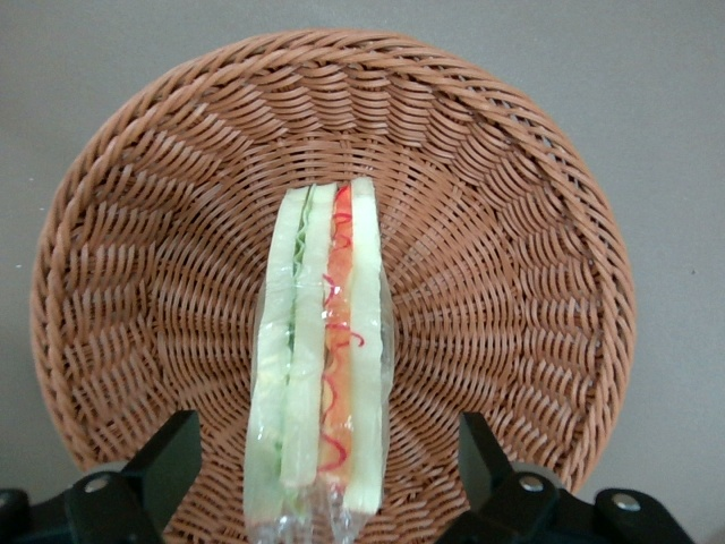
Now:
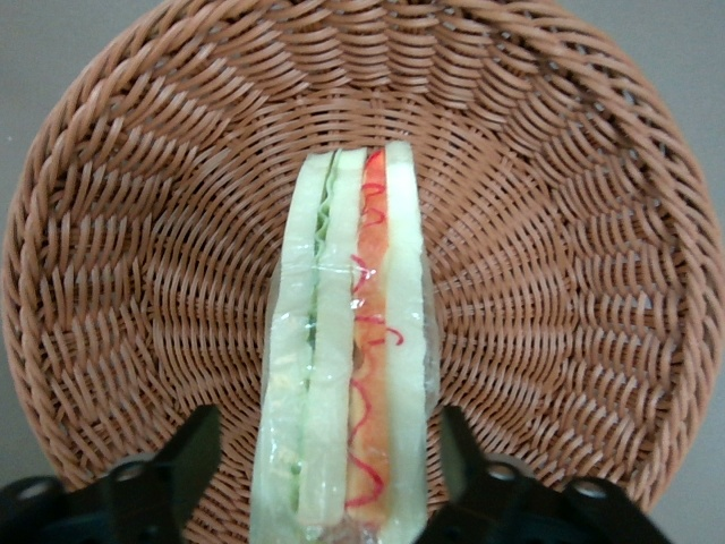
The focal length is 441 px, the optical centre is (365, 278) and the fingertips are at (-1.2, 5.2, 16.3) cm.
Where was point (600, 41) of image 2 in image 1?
[519, 98]
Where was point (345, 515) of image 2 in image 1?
[316, 477]
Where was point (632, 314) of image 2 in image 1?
[565, 316]
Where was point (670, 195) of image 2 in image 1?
[581, 219]
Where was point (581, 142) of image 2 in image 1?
[513, 175]
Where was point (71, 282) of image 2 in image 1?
[89, 302]
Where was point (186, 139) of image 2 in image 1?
[184, 178]
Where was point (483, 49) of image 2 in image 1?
[428, 102]
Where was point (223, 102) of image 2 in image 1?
[215, 147]
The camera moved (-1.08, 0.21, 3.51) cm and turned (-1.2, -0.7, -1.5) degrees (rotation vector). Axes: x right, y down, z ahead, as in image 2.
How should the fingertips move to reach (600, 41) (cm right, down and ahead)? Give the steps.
Same point in image 1: (519, 98)
Lens distortion: small
With the camera's turn undone = (519, 98) rotated by (1.2, 0.7, 1.5) degrees = (531, 91)
Parallax in x = 531 - 600 = -69 px
Pixels from centre = 531 - 365 = 166 px
Depth = (focal length × move right - pixels from centre × move ahead) / parallax = (441 × (-1.08) - 166 × 3.51) / (-69) = (-476.28 - 582.66) / (-69) = -1058.94 / (-69) = 15.3 cm
Right of the camera = (x - centre x) × depth / focal length = (600 - 365) × 15.3 / 441 = 8.2 cm
Down from the camera = (y - centre y) × depth / focal length = (41 - 278) × 15.3 / 441 = -8.2 cm
Offset = (right, down, depth) - fingertips = (8.2, -8.2, 15.3) - (-1.2, 5.2, 16.3) = (9.4, -13.4, -1.0) cm
Between the fingers? no
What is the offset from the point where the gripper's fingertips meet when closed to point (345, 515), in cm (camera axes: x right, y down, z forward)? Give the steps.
Same point in image 1: (316, 477)
Lens distortion: small
With the camera's turn undone = (316, 477) rotated by (1.2, 0.7, 1.5) degrees = (317, 464)
Parallax in y = 464 - 515 = -51 px
Pixels from centre = 464 - 278 = 186 px
Depth = (focal length × move down - pixels from centre × move ahead) / parallax = (441 × 0.21 - 186 × 3.51) / (-51) = (92.61 - 652.86) / (-51) = -560.25 / (-51) = 11.0 cm
Right of the camera = (x - centre x) × depth / focal length = (345 - 365) × 11.0 / 441 = -0.5 cm
Down from the camera = (y - centre y) × depth / focal length = (515 - 278) × 11.0 / 441 = 5.9 cm
Offset = (right, down, depth) - fingertips = (-0.5, 5.9, 11.0) - (-1.2, 5.2, 16.3) = (0.7, 0.7, -5.3) cm
Between the fingers? no
